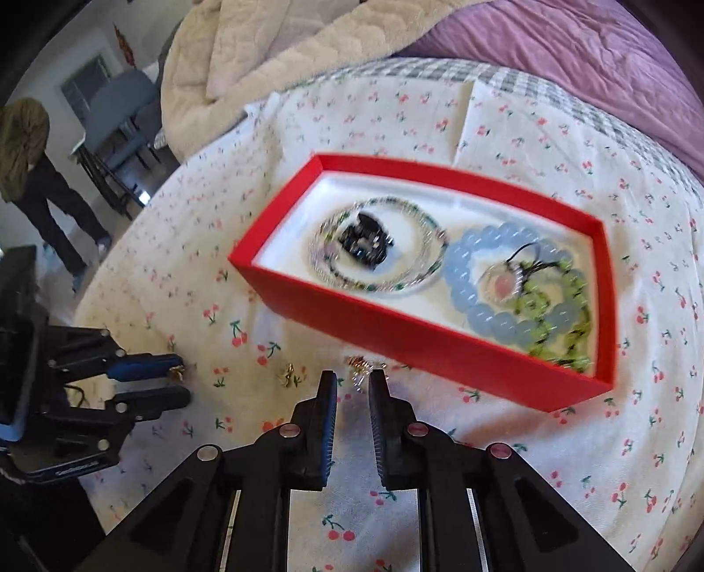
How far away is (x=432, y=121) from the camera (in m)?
0.22

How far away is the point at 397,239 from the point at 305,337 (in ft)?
0.25

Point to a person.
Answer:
(31, 175)

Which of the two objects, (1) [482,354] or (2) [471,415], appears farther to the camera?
(2) [471,415]

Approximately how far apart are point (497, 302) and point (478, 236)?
0.116 feet

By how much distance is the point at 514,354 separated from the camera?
0.249ft

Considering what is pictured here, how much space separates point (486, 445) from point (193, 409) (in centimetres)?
17.3

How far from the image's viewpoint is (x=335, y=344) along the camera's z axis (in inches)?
5.87

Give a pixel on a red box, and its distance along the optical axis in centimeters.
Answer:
[422,347], 10.4 centimeters

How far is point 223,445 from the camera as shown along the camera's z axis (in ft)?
0.44

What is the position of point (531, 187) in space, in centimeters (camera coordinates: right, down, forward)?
(14.1, -9.6, 16.5)

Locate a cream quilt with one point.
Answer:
[273, 48]

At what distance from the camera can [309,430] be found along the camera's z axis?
81 millimetres

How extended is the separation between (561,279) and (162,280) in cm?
30.7

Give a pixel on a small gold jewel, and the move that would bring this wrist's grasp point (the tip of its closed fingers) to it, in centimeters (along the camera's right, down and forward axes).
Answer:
(359, 367), offset (0.2, -0.6, 1.1)

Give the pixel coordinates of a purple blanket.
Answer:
(572, 57)

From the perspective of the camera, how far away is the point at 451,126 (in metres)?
0.21

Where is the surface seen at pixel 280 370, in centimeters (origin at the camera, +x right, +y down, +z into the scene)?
(-4.2, 3.5, 15.0)

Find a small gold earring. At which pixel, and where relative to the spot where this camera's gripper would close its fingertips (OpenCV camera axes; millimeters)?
(288,375), offset (-37, 1, 18)

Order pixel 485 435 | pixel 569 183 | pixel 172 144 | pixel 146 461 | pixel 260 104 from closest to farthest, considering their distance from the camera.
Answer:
pixel 485 435 < pixel 146 461 < pixel 569 183 < pixel 260 104 < pixel 172 144

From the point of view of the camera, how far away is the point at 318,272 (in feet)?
0.43

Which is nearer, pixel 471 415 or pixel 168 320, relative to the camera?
pixel 471 415

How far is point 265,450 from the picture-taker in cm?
7.0
